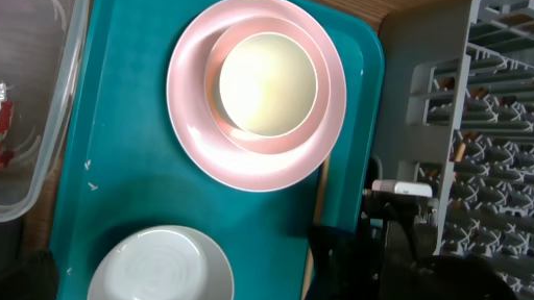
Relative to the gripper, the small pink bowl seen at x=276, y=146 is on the right.
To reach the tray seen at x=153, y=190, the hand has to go left.
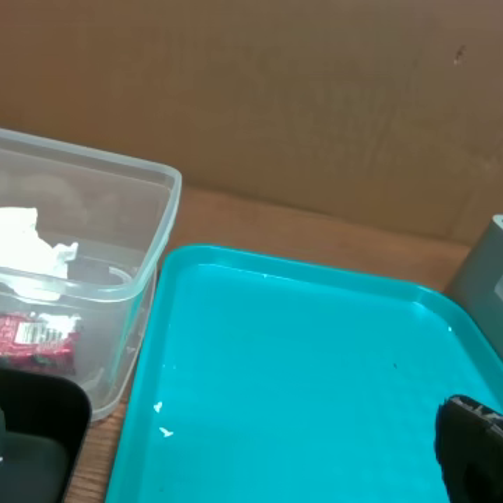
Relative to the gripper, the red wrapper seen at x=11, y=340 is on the left.
